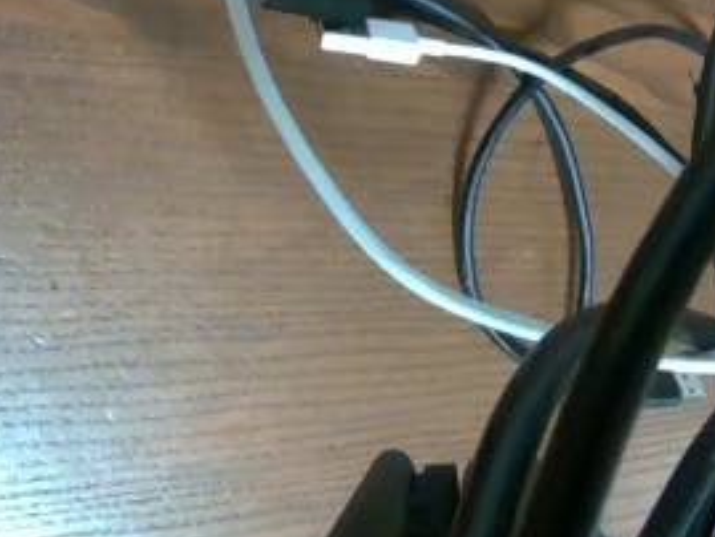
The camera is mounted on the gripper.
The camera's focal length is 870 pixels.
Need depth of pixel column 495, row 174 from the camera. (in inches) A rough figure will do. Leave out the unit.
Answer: 11
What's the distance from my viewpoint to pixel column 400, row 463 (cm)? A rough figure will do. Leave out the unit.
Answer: 9
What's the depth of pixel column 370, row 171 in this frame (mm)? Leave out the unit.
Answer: 245
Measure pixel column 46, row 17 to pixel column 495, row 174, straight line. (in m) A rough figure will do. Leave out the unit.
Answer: 0.14
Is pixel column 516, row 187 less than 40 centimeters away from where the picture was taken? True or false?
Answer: True
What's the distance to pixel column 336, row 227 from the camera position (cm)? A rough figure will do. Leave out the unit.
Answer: 24
